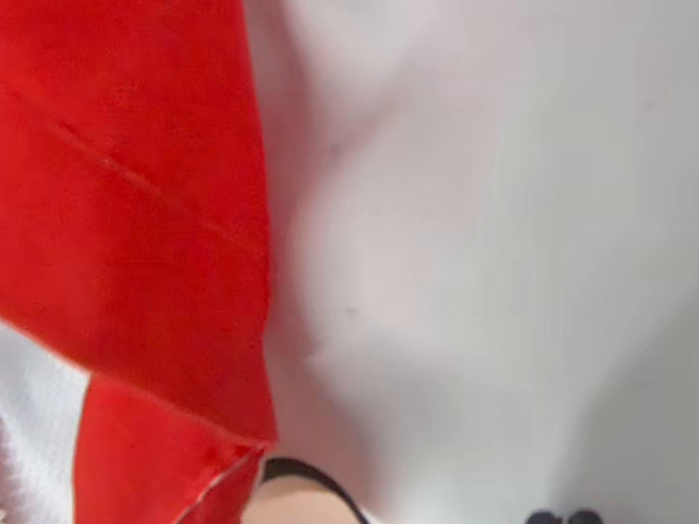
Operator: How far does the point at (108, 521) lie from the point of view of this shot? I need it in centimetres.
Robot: Roughly 14.5 centimeters.
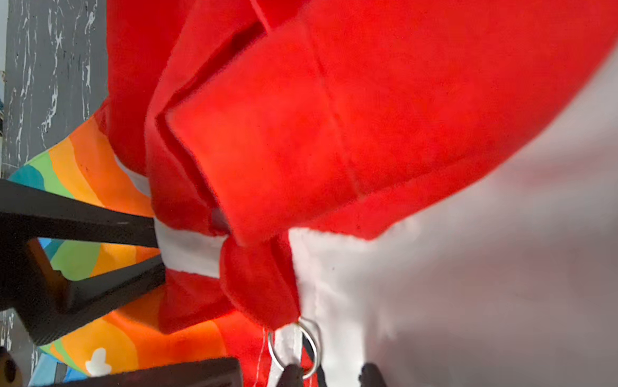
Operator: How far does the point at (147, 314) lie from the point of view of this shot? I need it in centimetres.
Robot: Roughly 16.5 centimeters.
